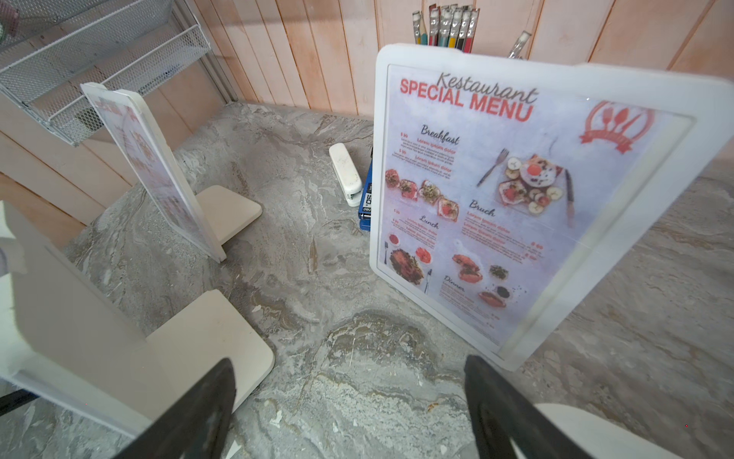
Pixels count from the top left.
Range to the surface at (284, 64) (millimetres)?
Roughly 569mm.

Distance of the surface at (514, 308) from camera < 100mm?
no

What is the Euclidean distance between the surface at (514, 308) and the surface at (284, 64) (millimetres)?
That's roughly 607mm.

